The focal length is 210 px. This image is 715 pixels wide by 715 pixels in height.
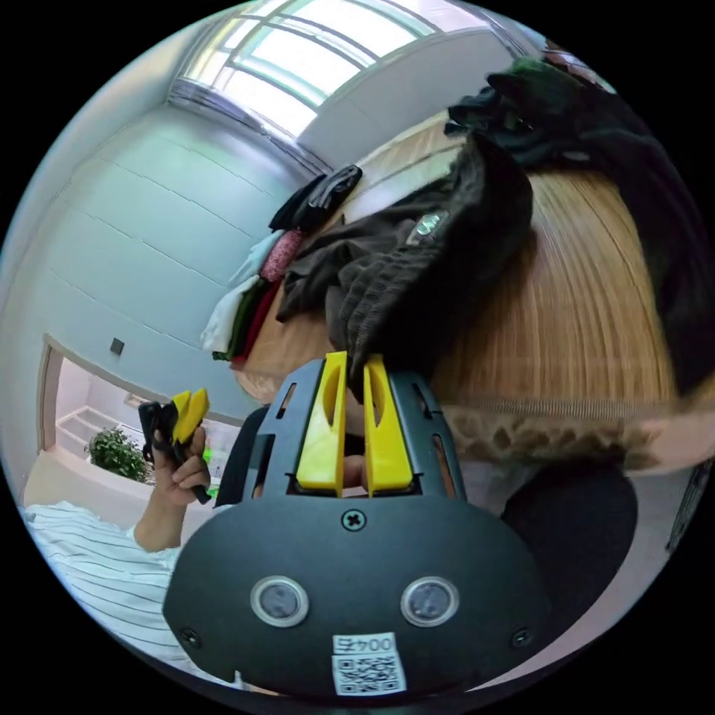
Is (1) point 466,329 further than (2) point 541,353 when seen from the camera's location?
Yes

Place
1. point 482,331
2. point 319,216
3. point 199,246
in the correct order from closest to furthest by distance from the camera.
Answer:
point 482,331 → point 319,216 → point 199,246

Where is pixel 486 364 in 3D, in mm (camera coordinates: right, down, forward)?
(157, 1, 218)

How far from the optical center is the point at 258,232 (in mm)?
1966

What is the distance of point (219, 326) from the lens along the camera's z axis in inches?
35.26

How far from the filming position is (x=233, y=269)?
180.9cm

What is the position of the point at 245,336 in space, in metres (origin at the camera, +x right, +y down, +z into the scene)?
(-0.522, -0.133, 0.926)

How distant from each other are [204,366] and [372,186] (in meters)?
1.899

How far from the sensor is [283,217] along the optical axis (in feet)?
3.353

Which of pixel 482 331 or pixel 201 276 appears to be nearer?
pixel 482 331

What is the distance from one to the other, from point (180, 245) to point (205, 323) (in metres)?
0.868

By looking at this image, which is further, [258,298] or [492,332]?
[258,298]

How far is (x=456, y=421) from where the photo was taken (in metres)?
0.239

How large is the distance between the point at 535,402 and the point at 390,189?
78.0 centimetres

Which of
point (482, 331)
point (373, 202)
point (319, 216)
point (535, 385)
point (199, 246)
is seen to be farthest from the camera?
point (199, 246)

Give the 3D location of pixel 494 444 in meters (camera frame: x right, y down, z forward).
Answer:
(0.182, 0.104, 0.223)

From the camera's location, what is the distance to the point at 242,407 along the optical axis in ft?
6.313

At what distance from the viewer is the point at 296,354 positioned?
0.550m

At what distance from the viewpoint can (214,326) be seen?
95.1cm

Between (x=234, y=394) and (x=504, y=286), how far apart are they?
2173mm

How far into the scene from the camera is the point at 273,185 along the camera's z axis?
1.985 metres

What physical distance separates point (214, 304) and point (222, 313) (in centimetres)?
106.5

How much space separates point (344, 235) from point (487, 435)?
0.664 meters
